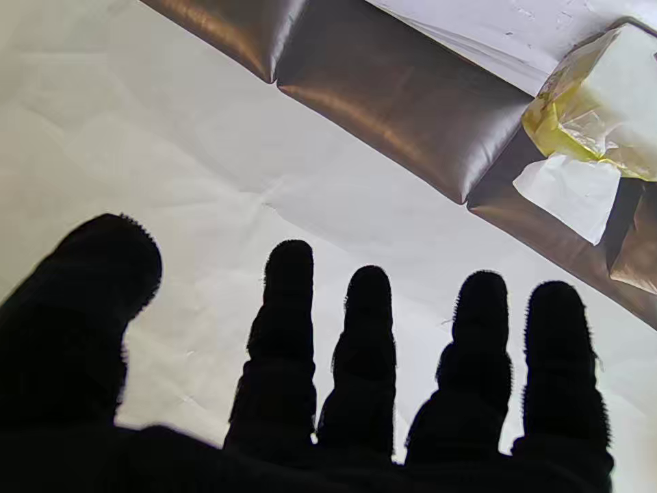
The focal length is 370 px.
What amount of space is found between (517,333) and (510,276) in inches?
4.33

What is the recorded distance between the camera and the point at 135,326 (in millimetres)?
833

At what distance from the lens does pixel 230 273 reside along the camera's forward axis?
2.465ft

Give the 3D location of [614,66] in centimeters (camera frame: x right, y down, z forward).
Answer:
(18.5, -11.6, 23.3)

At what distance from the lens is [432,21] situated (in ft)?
1.57

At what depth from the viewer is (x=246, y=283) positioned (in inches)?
29.53

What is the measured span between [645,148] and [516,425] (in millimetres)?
644

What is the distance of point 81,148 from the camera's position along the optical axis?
75.2 cm

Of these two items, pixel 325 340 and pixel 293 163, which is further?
pixel 325 340

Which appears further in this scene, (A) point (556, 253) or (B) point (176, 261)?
(B) point (176, 261)

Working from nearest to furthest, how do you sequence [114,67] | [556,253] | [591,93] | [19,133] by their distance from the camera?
[591,93] < [556,253] < [114,67] < [19,133]

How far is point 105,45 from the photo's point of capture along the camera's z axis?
27.33 inches

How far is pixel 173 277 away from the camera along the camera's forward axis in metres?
0.78

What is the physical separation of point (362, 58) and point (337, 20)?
0.07 m

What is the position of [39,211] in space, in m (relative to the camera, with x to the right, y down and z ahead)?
(-0.611, -0.074, 0.812)

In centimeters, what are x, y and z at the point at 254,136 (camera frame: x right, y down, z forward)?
(-13.1, -19.5, 67.4)

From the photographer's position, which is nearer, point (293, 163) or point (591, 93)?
point (591, 93)

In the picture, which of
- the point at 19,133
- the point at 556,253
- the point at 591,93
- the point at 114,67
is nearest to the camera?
the point at 591,93

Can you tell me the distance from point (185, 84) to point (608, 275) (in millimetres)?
802

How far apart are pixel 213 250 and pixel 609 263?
27.93 inches

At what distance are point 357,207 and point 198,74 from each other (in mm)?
365

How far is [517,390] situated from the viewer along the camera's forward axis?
2.246ft

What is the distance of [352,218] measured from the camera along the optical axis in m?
0.67
